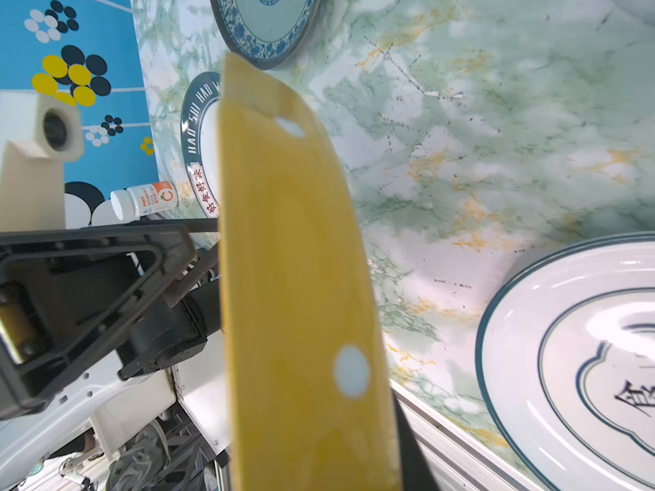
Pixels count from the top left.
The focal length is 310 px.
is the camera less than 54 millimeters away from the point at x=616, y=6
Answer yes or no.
no
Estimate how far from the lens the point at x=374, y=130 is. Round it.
9 inches
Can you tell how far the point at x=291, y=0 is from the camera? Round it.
9 inches
